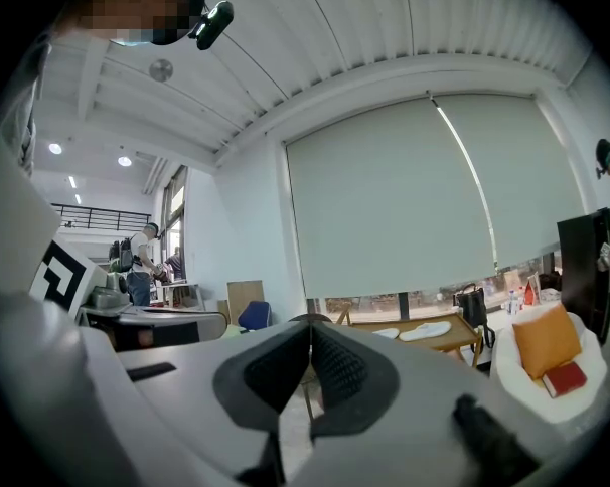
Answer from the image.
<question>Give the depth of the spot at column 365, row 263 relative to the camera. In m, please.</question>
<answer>1.221 metres.</answer>
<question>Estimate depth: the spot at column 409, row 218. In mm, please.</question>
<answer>1070 millimetres.</answer>
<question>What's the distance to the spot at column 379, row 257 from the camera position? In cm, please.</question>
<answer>116.9 centimetres.</answer>
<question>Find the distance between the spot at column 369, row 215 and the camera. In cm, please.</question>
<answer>122.8 centimetres.</answer>
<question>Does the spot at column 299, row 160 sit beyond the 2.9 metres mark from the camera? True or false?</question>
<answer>False.</answer>
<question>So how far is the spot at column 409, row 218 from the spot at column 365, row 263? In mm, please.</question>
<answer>514 millimetres.</answer>
